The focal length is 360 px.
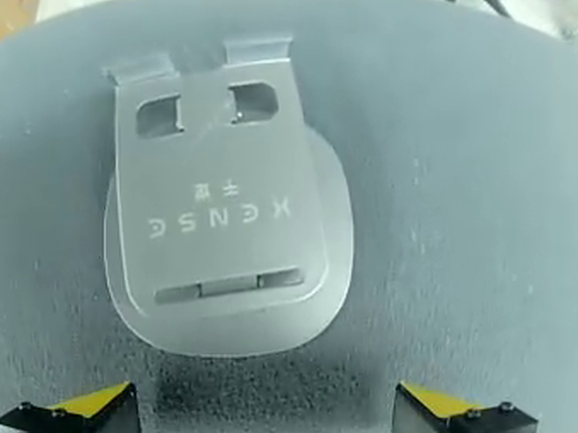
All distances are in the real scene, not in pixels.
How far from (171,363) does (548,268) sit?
0.162 meters

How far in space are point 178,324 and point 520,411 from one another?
0.350 ft

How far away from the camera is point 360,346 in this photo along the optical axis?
11.6 centimetres

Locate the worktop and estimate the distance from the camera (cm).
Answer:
[522,186], 13.7 cm

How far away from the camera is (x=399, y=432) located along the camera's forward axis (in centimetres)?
9.1

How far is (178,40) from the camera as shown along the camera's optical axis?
136 mm

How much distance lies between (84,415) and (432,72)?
0.590 feet

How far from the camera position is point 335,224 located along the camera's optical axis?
12.4cm

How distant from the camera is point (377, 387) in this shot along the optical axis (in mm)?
114

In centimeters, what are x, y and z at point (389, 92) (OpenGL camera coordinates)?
(4.1, 5.2, -13.8)

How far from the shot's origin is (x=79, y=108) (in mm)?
126

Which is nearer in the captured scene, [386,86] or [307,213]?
[307,213]

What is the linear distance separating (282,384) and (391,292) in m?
0.050

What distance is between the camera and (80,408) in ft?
0.244

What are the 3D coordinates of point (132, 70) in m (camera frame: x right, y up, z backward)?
(-0.047, 0.047, -0.098)

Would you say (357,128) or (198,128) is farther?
(357,128)

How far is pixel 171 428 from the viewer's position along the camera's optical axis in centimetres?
10.4
